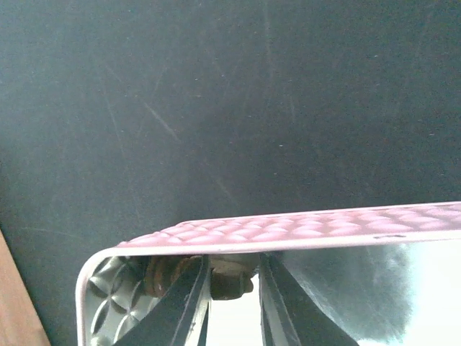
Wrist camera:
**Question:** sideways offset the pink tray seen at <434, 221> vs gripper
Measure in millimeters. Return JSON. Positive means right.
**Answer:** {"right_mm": 45}

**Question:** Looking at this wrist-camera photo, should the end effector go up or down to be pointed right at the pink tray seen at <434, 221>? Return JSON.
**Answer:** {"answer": "up"}

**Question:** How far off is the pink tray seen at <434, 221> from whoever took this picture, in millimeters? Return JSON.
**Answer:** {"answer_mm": 64}

